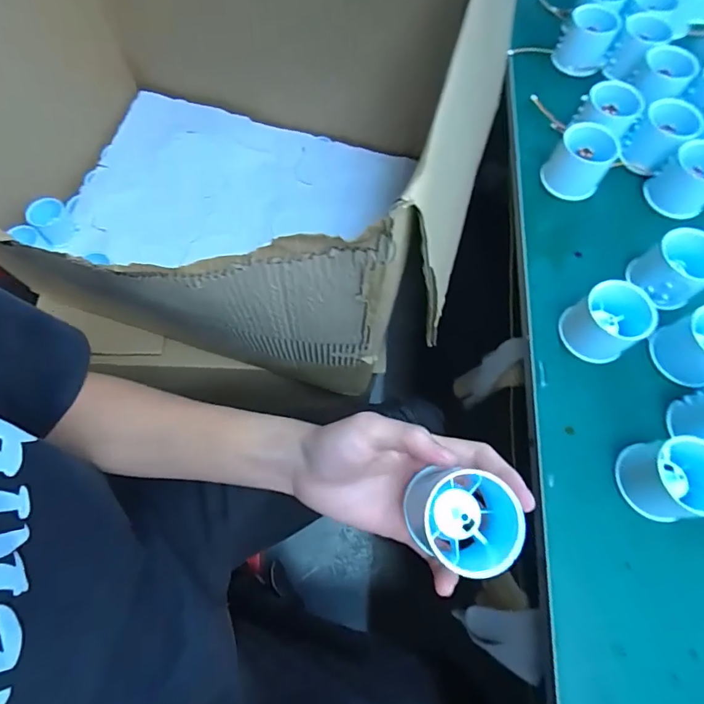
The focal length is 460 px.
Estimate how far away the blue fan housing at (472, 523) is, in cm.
26.2
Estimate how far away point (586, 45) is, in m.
0.51
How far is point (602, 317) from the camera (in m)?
0.36
